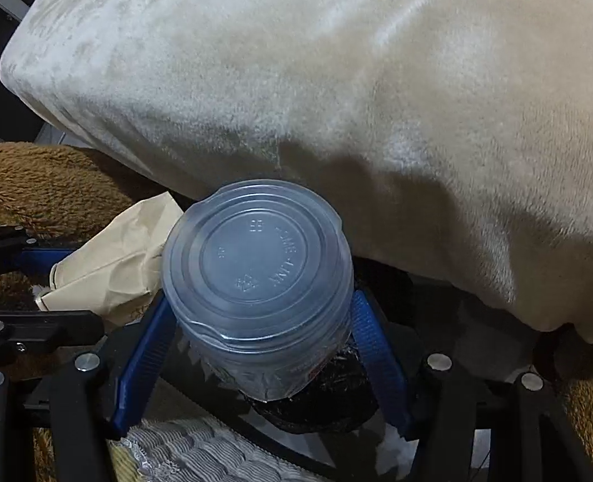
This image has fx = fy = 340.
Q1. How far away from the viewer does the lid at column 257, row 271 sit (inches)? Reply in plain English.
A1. The estimated depth of the lid at column 257, row 271 from the camera is 3.7 in.

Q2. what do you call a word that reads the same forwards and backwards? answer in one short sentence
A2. it's called a palindrome.

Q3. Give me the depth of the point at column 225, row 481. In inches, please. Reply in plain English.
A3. The range from the camera to the point at column 225, row 481 is 12.1 in.

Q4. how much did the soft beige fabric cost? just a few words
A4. can't tell from a photo

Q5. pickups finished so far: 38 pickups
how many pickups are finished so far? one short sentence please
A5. 38 pickups are finished so far.

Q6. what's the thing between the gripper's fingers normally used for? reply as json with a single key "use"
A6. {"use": "storing food or other small items"}

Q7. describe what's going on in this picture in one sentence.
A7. a gripper with blue pads holds a clear plastic container with a lid over something black and shiny, next to a soft beige cover and some brown fuzzy fabric.

